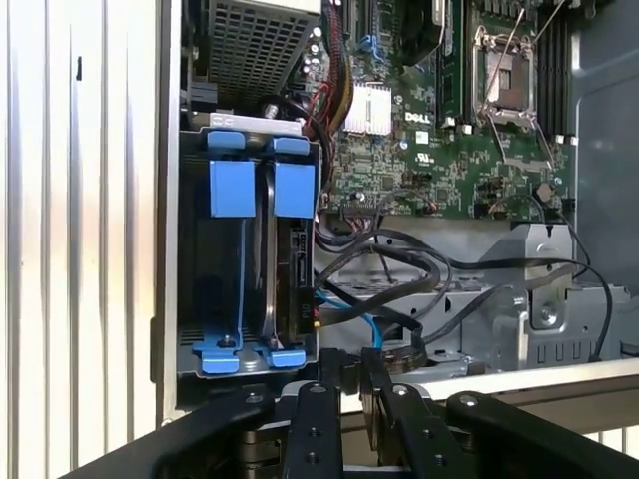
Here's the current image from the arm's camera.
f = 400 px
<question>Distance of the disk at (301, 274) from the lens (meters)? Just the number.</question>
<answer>0.198</answer>
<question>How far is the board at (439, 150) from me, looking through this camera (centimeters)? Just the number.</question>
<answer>37.8</answer>
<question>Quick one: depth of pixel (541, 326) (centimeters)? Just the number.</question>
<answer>31.3</answer>
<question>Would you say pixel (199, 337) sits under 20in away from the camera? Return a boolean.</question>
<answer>True</answer>
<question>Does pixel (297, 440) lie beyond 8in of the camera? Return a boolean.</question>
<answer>False</answer>
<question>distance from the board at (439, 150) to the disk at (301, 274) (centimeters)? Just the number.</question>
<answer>24.4</answer>
